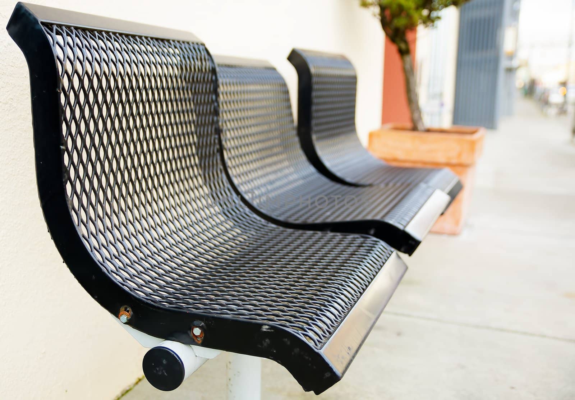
distant one of the silver metal trim at (363,315), the bench backrest at (258,129)	the bench backrest
